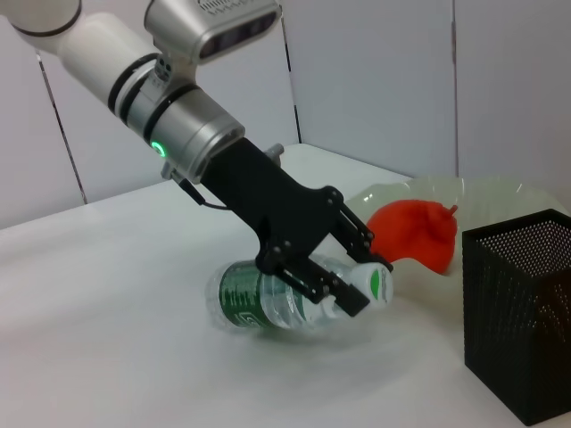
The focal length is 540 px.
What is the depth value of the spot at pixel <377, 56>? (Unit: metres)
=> 0.769 m or so.
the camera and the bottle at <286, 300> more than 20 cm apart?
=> yep
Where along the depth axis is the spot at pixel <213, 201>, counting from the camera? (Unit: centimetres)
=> Somewhere near 82.1 cm.
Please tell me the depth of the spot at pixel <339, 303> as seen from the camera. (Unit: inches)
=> About 14.0 in.
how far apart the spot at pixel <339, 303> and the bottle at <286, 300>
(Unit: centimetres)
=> It's about 7.1 cm.
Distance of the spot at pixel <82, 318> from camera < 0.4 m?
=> nope
